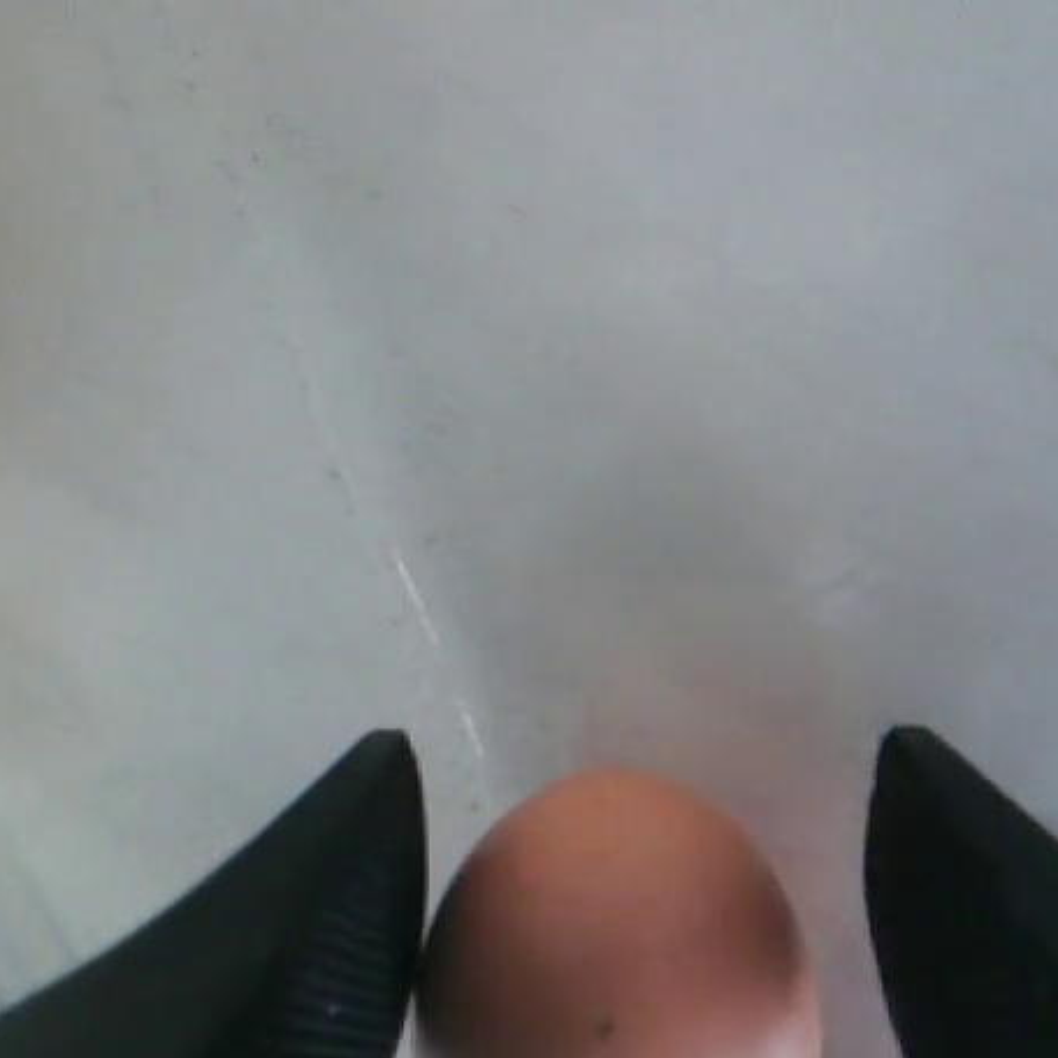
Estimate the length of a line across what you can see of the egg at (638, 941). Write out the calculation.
Actual size ≈ 3.6 cm
Endpoints: (428, 941), (803, 941)
Apparent size = 803 − 428 = 375 px
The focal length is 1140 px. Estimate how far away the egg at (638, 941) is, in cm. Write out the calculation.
Distance = focal length × actual size ÷ apparent size = 1140 × 3.6 ÷ 375 = 10.9 cm
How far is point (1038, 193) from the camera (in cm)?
10.1
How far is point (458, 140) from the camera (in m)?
0.12
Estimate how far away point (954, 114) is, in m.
0.10
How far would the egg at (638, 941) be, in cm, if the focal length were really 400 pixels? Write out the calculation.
Distance = focal length × actual size ÷ apparent size = 400 × 3.6 ÷ 375 = 3.8 cm
